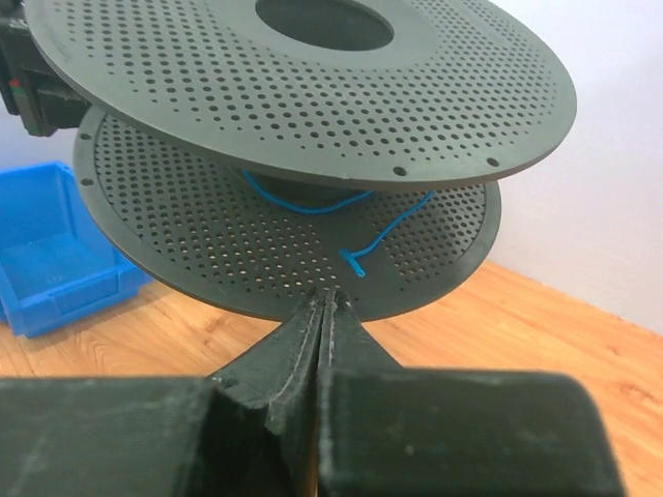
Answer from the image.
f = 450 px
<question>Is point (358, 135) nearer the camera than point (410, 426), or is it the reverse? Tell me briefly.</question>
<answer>Going with point (410, 426).</answer>
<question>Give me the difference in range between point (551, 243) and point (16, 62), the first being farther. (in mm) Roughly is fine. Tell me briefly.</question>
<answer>Close to 453 mm.</answer>
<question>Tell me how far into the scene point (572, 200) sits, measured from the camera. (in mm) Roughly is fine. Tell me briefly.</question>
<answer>Around 625 mm.</answer>
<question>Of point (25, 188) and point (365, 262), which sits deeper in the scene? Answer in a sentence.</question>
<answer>Point (25, 188) is further away.</answer>
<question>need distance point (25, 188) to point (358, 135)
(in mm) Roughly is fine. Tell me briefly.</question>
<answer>Estimated: 648 mm.</answer>
